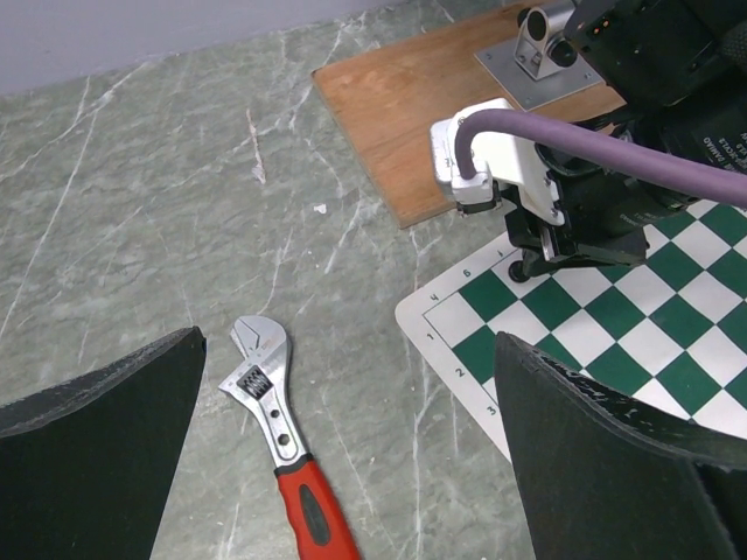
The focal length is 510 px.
Q: Tell me which way the board at (717, 331) should move sideways to be centred in the frame.
A: Left
Q: To reach the red-handled wrench at (253, 384), does the board at (717, 331) need to go left or right, judging by the image?
A: Left
Q: If we drive the gripper forward 0.2 metres, do the fingertips go past the point where they'd be even with the red-handled wrench at (253, 384)? (yes/no)
A: Yes
